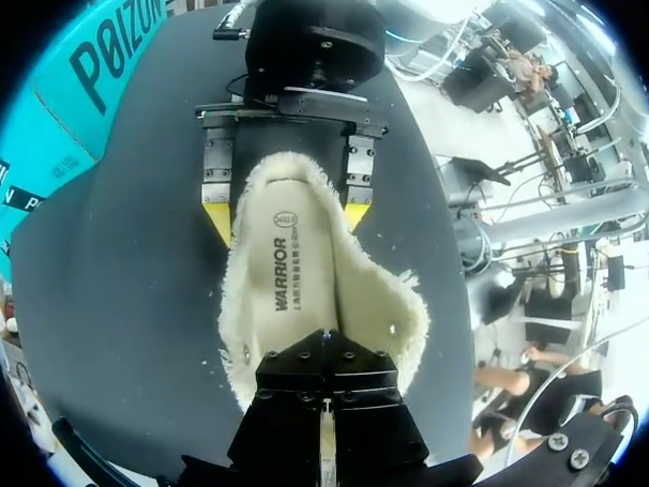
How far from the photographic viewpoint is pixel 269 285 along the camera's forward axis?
0.502 ft

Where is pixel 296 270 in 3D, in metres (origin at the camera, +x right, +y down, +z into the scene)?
(-0.020, 0.019, 0.158)

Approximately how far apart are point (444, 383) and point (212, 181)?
1.013ft

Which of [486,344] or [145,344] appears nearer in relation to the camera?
[145,344]

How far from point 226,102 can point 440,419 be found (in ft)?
1.48

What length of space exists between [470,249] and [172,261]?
1.04 m

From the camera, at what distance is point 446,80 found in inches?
55.97

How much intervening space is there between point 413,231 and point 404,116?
0.16 metres

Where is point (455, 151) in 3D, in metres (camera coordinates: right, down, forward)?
(0.959, -0.687, 1.364)

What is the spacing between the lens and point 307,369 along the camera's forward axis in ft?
0.23

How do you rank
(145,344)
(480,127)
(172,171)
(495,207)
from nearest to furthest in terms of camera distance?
(145,344), (172,171), (495,207), (480,127)

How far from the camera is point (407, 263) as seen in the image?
8.29 inches

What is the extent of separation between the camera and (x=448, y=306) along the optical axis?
218mm

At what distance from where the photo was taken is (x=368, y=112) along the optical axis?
13.7 cm

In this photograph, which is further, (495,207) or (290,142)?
(495,207)

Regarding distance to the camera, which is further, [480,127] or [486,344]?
[480,127]

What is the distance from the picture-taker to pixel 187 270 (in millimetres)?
159

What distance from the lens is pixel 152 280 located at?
14.9cm

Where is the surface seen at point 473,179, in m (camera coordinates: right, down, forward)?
(0.677, -0.300, 0.839)

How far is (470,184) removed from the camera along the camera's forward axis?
840 millimetres

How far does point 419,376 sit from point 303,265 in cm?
17.4

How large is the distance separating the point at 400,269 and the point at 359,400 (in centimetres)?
16.0

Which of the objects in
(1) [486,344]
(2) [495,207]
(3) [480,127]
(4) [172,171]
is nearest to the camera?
(4) [172,171]
